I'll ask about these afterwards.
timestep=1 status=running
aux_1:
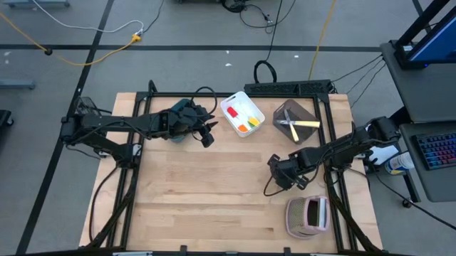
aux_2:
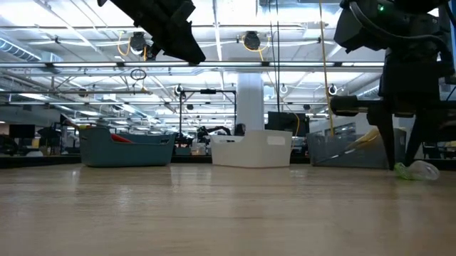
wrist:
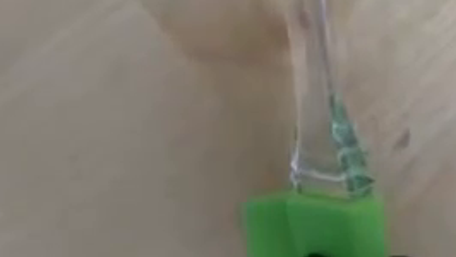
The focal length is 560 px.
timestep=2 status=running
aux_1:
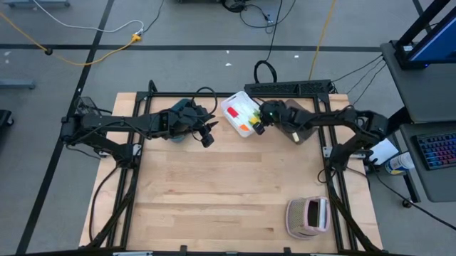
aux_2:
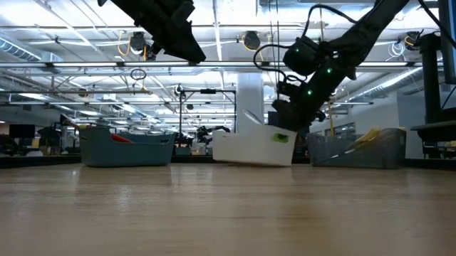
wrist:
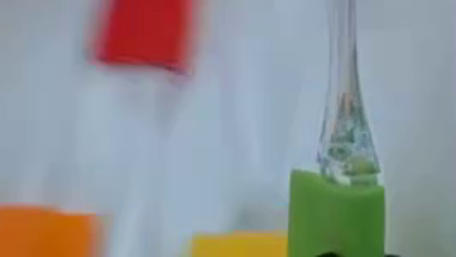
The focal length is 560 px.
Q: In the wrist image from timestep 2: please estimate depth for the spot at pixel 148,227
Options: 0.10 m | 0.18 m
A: 0.18 m
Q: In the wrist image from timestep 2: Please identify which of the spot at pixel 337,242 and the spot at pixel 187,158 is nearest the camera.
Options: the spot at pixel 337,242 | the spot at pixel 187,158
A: the spot at pixel 337,242
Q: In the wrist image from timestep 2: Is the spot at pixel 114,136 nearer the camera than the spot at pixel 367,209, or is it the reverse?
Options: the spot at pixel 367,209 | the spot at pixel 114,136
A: the spot at pixel 367,209
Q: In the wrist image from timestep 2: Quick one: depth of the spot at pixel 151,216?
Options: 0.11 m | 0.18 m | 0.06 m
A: 0.18 m
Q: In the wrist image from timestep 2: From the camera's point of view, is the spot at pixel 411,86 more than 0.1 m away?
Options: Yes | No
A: Yes
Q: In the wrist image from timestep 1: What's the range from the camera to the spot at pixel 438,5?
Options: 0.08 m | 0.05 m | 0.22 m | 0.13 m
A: 0.08 m
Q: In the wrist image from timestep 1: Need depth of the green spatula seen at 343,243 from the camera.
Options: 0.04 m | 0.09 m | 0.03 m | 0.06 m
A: 0.09 m
